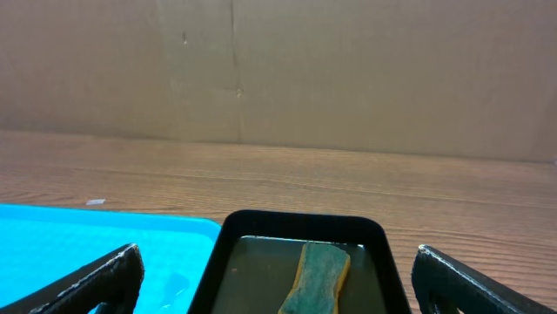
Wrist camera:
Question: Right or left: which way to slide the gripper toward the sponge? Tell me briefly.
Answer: Right, judging by the image.

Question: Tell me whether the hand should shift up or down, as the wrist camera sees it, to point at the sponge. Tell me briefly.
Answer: Direction: down.

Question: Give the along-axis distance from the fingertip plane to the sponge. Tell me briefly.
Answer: About 14.7 cm, forward only.

